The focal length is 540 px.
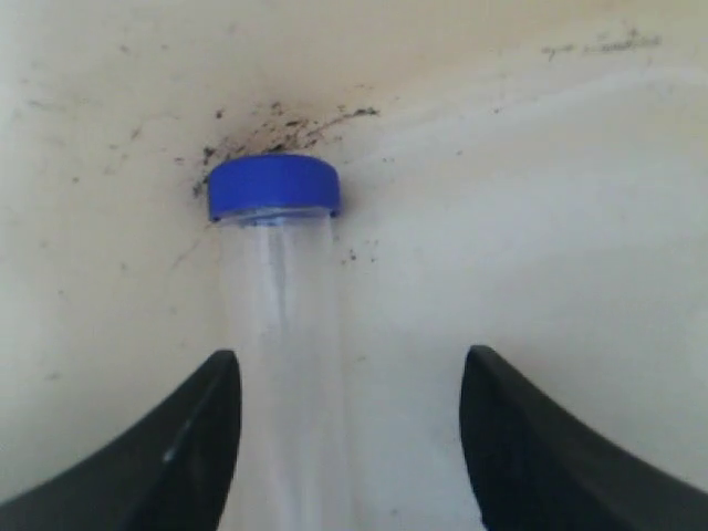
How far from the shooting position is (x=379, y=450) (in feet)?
0.47

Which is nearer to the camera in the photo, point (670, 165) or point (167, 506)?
point (167, 506)

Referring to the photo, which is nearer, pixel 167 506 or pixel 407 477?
pixel 167 506

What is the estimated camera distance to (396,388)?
0.14 meters

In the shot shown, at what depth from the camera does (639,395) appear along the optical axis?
0.12 metres

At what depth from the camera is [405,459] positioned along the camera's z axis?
14.0cm

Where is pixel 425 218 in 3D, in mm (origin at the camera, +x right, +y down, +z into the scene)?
(19, -7, 143)

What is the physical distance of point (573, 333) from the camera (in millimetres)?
127

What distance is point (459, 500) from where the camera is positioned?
0.441 feet

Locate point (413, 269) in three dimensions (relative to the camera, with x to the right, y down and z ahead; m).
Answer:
(0.016, 0.007, 0.143)

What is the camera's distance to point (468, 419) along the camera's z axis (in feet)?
0.36

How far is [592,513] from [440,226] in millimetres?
85

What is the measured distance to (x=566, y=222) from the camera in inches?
5.07

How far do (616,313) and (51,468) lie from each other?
0.12 m

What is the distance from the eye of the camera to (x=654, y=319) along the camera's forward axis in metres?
0.12

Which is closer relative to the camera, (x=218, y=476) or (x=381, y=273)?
(x=218, y=476)

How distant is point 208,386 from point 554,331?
0.08m

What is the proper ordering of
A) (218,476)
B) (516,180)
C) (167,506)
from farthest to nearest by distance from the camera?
(516,180)
(218,476)
(167,506)

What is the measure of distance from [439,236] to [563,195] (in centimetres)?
3.1

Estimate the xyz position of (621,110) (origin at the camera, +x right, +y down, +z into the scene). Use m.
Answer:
(0.061, -0.030, 0.126)

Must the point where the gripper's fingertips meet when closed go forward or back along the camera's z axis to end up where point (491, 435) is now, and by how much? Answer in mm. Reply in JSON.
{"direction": "back", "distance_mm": 24}

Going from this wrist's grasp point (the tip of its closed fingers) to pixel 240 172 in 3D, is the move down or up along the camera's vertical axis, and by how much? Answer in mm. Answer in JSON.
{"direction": "up", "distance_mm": 47}

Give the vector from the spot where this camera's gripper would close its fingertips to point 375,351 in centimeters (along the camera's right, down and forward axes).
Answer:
(0.7, -0.3, 2.5)

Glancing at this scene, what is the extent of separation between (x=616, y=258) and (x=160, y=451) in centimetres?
10.2

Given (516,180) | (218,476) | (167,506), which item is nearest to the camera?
(167,506)

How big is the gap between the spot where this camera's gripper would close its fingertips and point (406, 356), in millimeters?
27

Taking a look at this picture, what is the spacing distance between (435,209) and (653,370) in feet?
0.20
